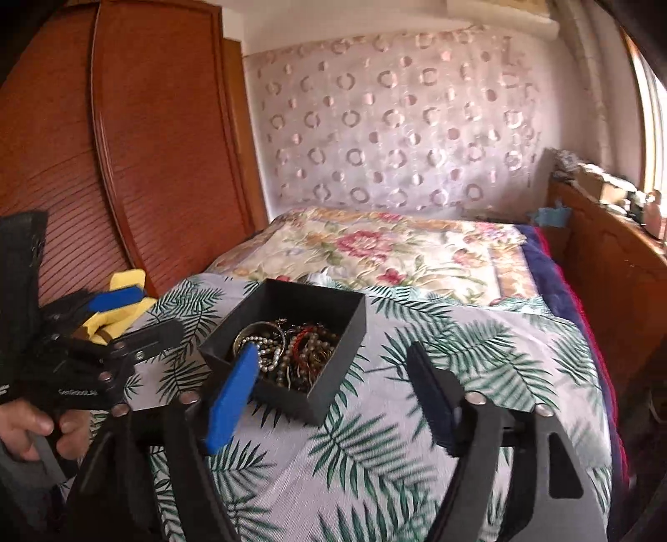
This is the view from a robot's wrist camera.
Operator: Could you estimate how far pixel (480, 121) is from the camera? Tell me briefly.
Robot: Pixel (480, 121) has a depth from the camera of 135.4cm.
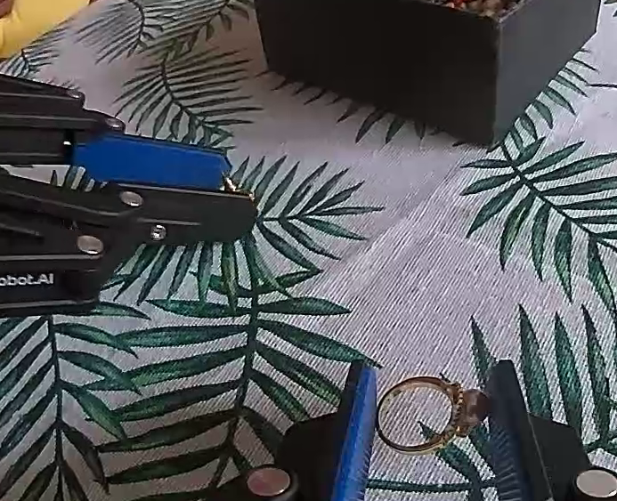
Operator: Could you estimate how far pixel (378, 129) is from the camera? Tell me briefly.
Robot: Pixel (378, 129) has a depth from the camera of 22.3cm.
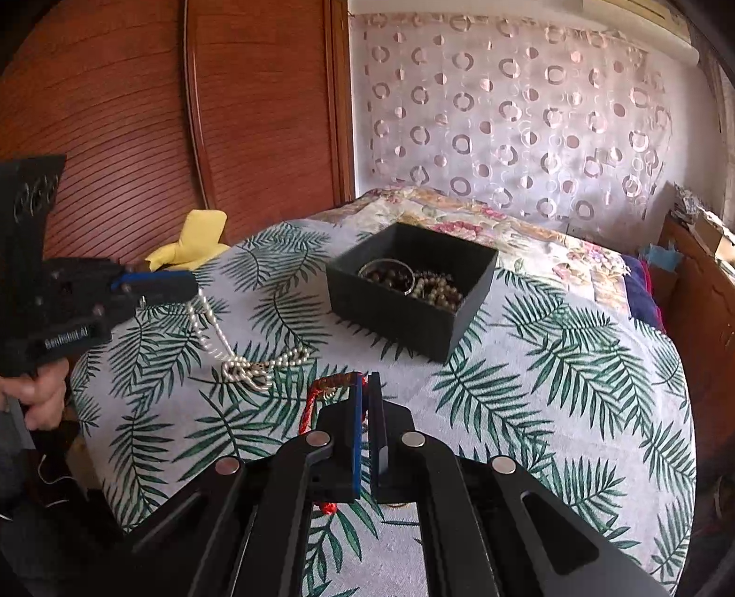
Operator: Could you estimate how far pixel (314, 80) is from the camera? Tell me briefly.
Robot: Pixel (314, 80) has a depth from the camera of 99.4cm.
